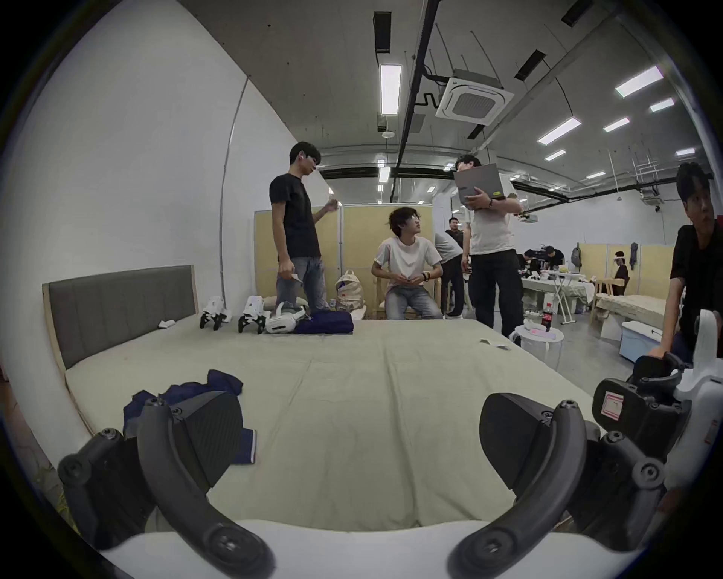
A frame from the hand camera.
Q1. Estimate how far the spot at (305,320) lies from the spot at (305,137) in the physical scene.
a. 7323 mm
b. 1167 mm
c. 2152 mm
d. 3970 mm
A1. a

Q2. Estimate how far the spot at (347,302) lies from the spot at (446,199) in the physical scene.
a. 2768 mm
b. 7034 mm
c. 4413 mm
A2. b

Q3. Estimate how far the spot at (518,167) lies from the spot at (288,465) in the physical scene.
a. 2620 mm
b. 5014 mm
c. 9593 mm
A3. c

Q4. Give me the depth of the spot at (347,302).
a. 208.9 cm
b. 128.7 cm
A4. a

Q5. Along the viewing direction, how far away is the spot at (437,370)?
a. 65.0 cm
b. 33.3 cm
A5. a

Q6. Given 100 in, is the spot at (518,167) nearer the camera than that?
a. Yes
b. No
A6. b

